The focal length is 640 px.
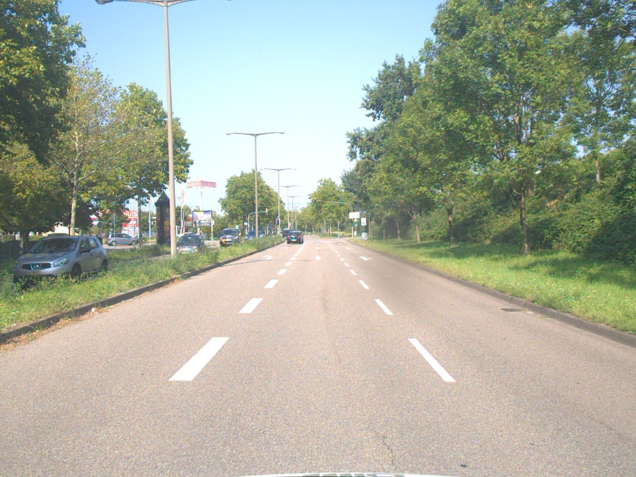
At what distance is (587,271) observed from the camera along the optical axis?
18305mm

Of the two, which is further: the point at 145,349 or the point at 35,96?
the point at 35,96

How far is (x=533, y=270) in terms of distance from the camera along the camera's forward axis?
19.7m

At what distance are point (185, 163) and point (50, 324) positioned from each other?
4495 cm

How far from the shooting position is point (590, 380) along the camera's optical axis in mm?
7056

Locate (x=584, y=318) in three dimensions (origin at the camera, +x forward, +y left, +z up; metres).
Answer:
(11.13, -4.62, -1.33)

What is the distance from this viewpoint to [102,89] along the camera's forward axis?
36.8m

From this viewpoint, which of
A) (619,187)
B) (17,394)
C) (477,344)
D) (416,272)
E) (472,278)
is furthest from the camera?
(619,187)

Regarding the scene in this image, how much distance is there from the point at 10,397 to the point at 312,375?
10.1 feet

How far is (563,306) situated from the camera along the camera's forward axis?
40.9 feet

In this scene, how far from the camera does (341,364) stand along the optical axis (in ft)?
25.9

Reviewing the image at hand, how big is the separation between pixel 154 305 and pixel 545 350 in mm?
8554

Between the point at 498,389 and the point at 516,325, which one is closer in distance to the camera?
the point at 498,389

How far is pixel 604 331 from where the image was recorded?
33.7 ft

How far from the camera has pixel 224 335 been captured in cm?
1008

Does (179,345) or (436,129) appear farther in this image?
(436,129)

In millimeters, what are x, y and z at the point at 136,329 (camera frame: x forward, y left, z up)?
(10545, 2969, -1425)

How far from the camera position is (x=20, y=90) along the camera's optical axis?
22.4 meters

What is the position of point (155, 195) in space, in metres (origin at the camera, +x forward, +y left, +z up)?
(55.84, 14.17, 3.59)

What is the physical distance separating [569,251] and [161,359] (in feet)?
73.3

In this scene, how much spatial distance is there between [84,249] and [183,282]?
3327 mm

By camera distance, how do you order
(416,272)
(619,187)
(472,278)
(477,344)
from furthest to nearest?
1. (619,187)
2. (416,272)
3. (472,278)
4. (477,344)

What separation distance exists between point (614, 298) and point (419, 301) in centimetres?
451
